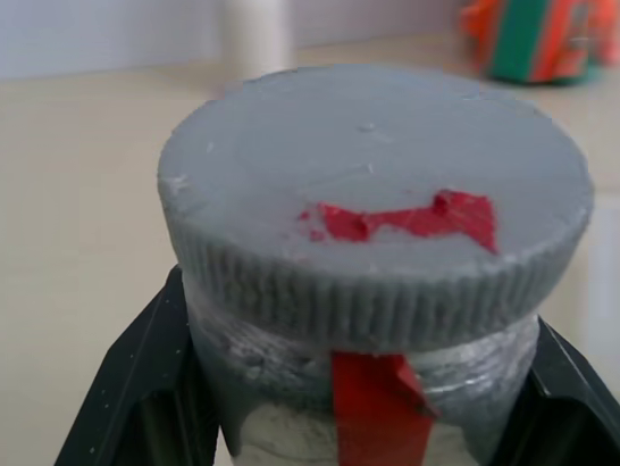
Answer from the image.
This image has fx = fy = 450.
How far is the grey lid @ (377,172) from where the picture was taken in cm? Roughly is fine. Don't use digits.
Six centimetres
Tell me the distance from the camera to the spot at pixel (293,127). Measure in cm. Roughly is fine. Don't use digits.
Six centimetres
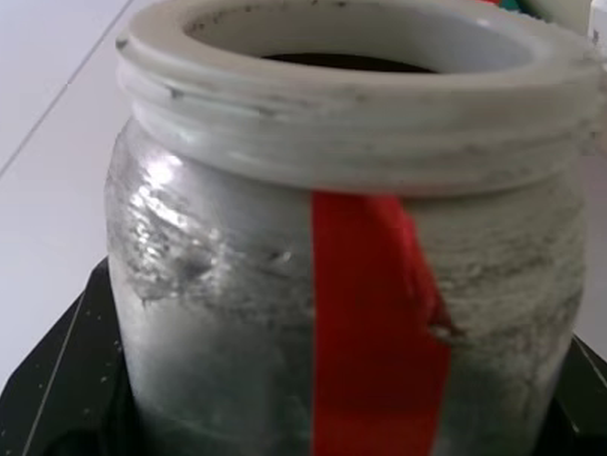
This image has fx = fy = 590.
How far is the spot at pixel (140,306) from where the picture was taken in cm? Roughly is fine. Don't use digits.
Six centimetres
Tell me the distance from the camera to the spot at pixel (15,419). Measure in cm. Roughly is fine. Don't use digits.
Six centimetres
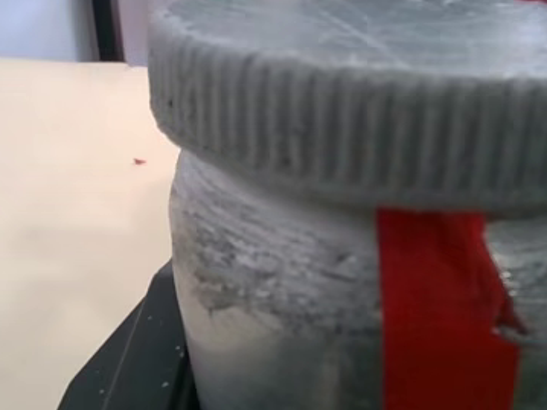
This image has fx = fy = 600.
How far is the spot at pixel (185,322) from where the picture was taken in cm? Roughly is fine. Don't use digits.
Six centimetres
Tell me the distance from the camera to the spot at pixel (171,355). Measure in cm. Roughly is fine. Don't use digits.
Six centimetres
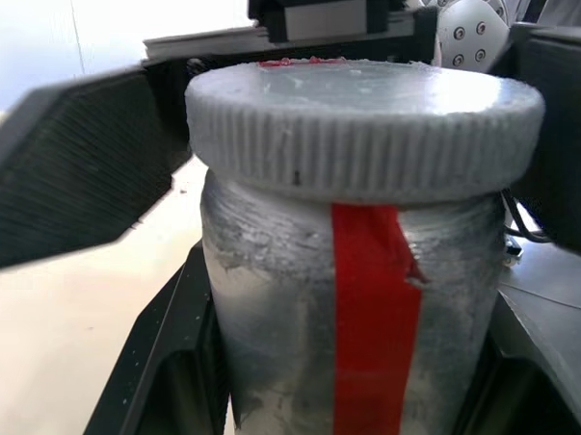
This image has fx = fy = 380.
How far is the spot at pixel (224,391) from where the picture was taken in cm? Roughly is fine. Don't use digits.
Seven centimetres
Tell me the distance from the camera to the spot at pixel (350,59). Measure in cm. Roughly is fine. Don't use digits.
Eight centimetres
